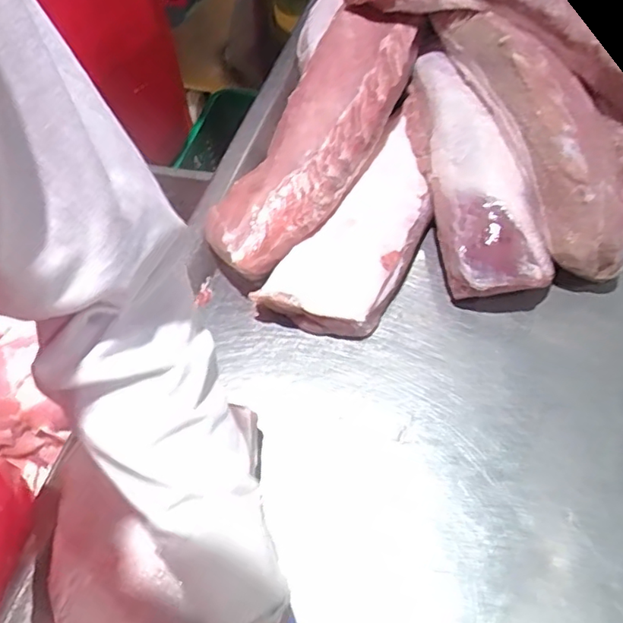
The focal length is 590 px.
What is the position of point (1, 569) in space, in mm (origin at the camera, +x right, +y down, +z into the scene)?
(-221, 184, 421)

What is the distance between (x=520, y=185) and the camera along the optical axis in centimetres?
59.6

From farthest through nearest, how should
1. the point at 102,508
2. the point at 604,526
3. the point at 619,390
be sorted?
the point at 619,390
the point at 604,526
the point at 102,508

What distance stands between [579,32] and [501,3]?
0.086 m

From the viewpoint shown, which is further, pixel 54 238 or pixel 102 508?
pixel 102 508

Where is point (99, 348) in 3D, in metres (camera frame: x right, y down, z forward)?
(-0.110, 0.019, 0.304)

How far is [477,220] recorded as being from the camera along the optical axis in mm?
596

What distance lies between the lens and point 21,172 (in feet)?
0.808

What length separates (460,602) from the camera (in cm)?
45.3

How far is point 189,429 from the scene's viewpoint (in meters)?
0.317

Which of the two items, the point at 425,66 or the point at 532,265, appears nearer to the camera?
the point at 532,265

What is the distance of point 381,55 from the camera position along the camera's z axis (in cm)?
69.0

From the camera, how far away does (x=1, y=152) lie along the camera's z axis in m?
0.236

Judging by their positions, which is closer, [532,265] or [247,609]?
[247,609]

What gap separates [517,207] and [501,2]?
23.0cm

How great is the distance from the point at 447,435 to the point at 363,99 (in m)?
0.377

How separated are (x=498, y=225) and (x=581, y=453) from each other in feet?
0.746

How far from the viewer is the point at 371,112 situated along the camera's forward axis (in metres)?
0.644

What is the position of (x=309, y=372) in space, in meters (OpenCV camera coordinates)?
(-0.002, 0.059, 0.574)

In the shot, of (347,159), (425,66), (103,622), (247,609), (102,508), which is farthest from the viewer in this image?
(425,66)

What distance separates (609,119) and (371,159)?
25.9cm

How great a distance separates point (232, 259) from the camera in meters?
0.586

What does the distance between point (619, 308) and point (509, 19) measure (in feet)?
1.075
